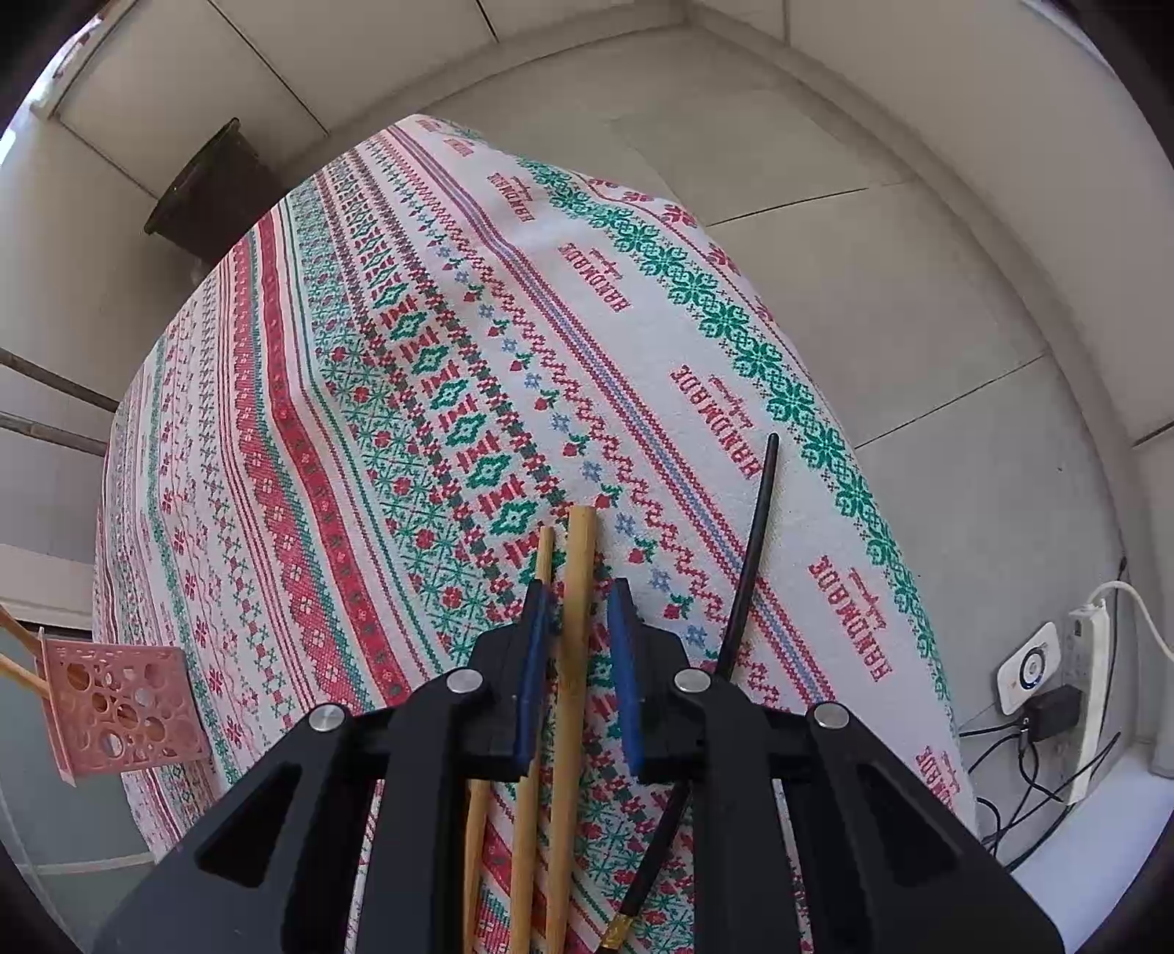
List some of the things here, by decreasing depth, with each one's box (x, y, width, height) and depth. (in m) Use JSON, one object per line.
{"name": "patterned tablecloth", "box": [95, 116, 879, 834], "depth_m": 0.162}
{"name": "wooden stick", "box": [545, 506, 51, 448], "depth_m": 0.123}

